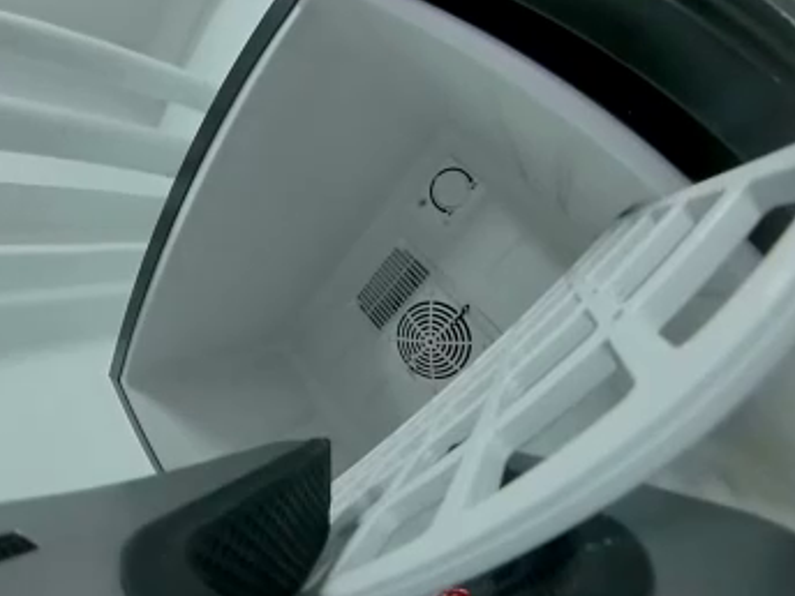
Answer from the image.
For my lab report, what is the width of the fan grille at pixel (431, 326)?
roughly 2.9 in
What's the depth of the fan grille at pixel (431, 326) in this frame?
roughly 13.5 in
